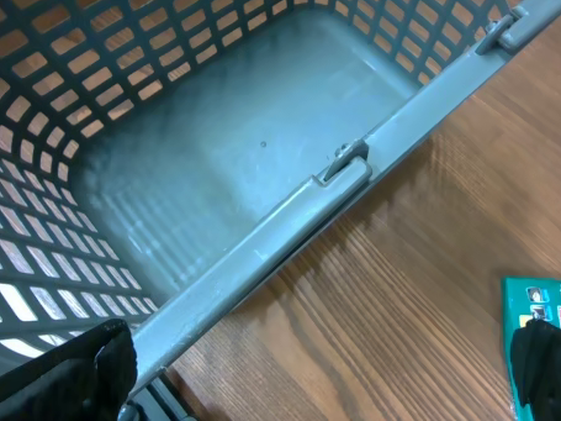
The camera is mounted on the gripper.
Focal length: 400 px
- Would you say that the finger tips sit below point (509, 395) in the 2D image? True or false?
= false
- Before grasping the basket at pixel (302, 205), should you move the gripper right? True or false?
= false
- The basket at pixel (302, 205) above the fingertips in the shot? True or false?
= true
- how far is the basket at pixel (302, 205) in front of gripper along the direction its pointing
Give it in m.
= 0.077
